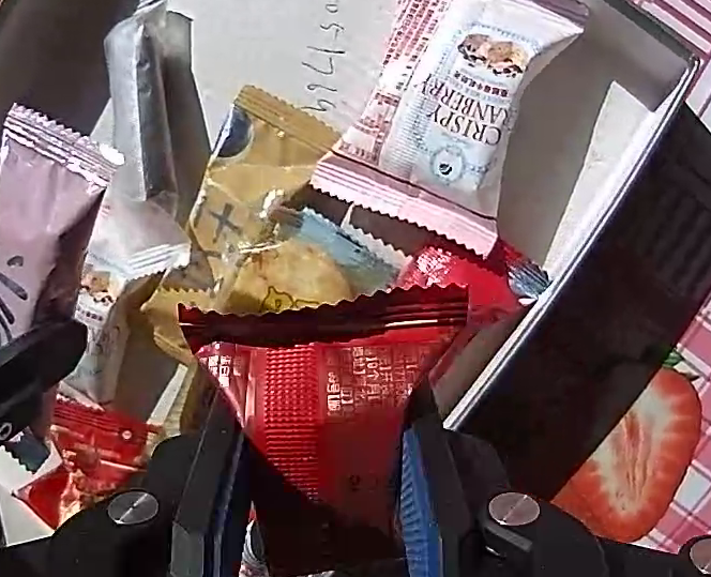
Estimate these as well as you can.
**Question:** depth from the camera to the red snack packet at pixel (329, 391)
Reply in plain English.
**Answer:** The distance from the camera to the red snack packet at pixel (329, 391) is 0.105 metres.

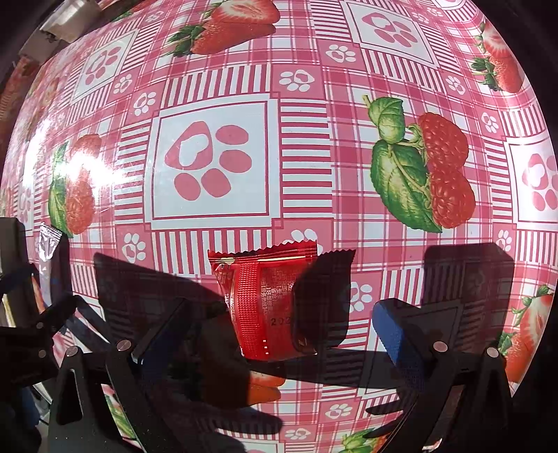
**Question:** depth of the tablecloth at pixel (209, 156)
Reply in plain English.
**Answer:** The distance from the camera to the tablecloth at pixel (209, 156) is 0.109 metres.

